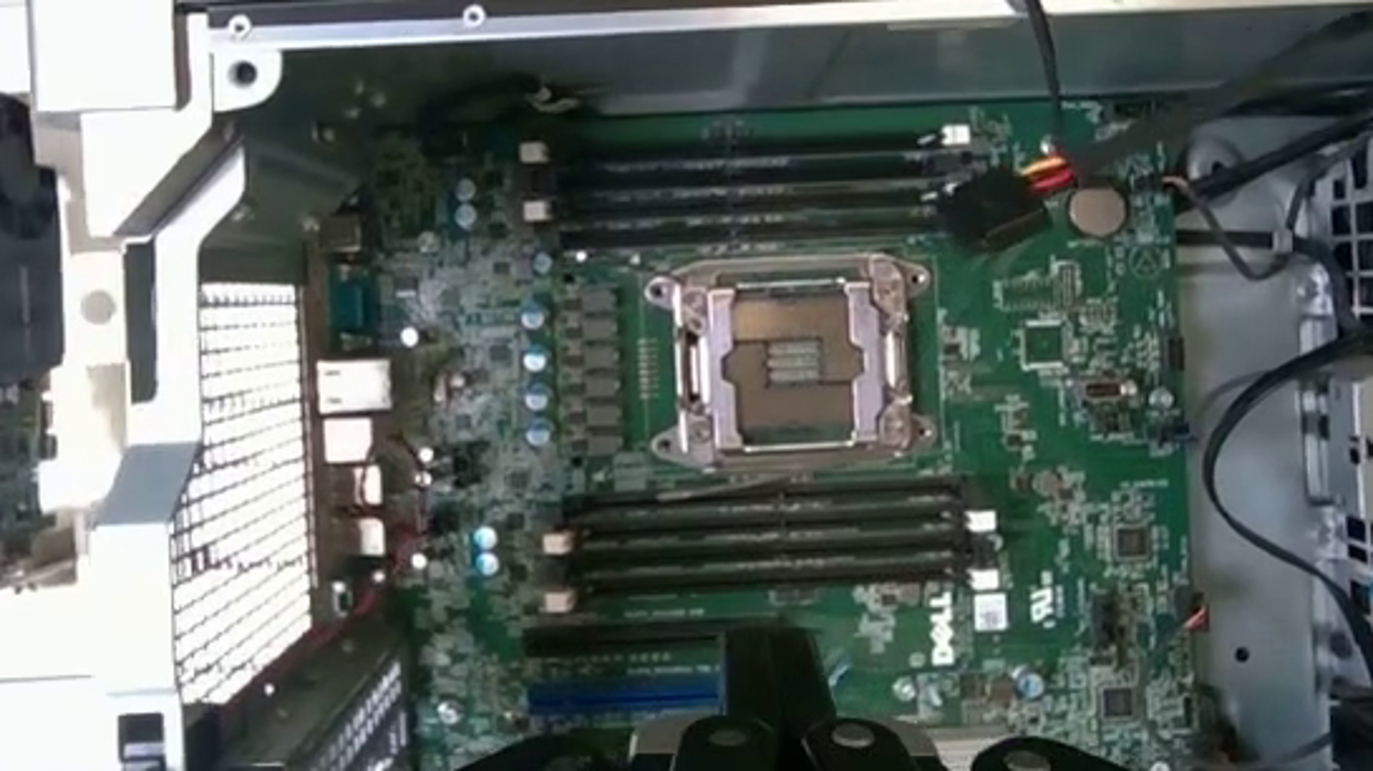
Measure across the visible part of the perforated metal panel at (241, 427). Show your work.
True size ≈ 11.0 cm
Edge pixels: (241, 283), (241, 686)
Size in the image = 686 - 283 = 403 px
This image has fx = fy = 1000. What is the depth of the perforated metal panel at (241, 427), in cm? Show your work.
Distance = focal length × true size / size in the image = 1000 × 11.0 / 403 = 27.3 cm
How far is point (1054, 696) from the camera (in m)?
0.359
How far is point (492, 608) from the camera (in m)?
0.359
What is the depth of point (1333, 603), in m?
0.370
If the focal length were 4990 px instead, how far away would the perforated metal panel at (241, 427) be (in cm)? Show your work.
Distance = focal length × true size / size in the image = 4990 × 11.0 / 403 = 136.2 cm
